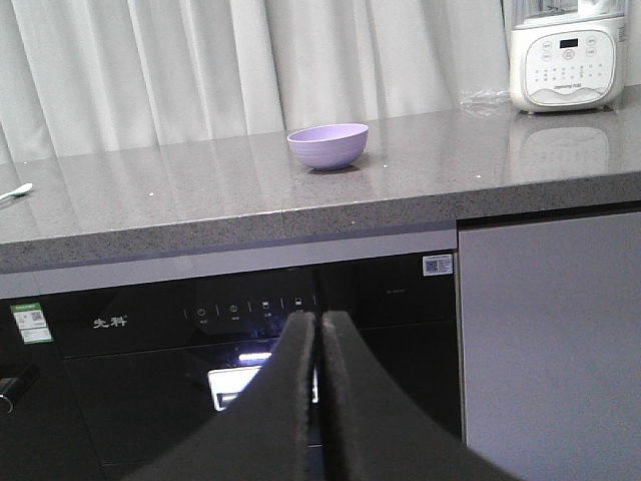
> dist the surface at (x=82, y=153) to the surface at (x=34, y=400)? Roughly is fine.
28 in
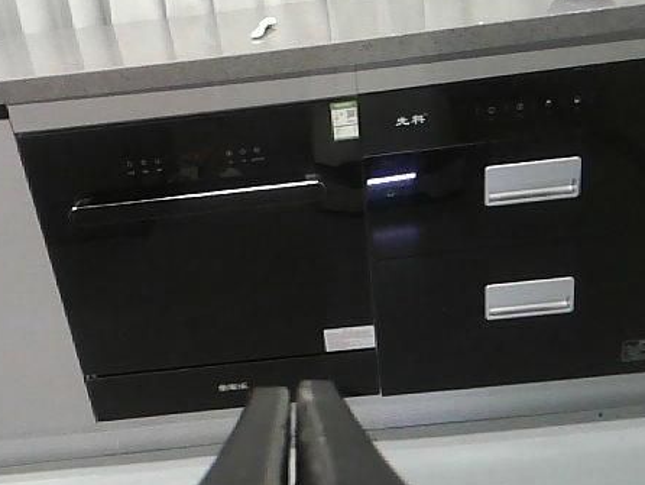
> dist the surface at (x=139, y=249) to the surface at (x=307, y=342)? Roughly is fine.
15 in
